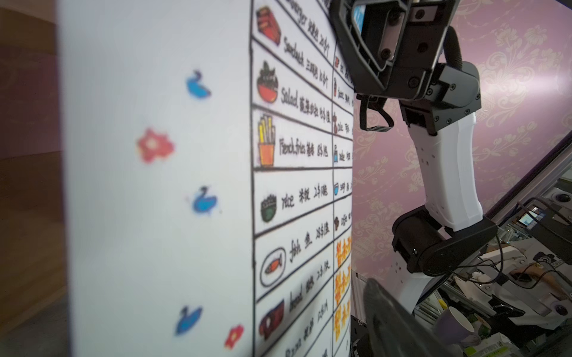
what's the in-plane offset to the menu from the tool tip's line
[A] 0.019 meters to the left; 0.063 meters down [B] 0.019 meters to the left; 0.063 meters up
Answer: B
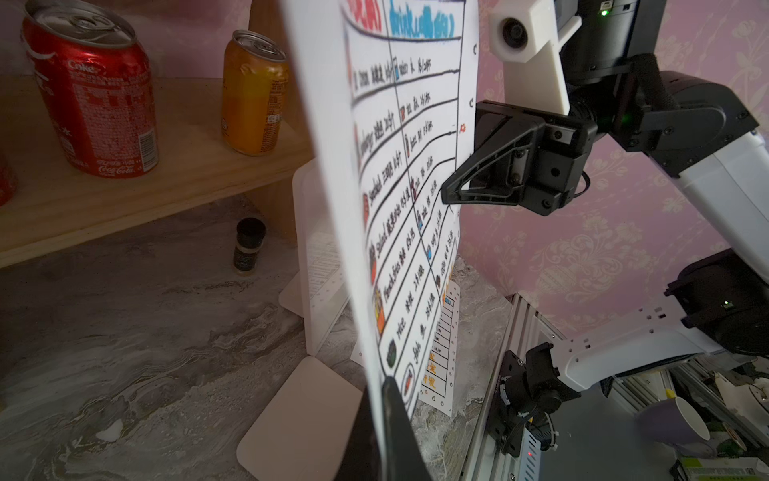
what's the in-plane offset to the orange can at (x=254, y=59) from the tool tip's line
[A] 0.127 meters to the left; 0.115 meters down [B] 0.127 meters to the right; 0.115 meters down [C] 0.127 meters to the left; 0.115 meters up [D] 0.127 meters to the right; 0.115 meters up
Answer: C
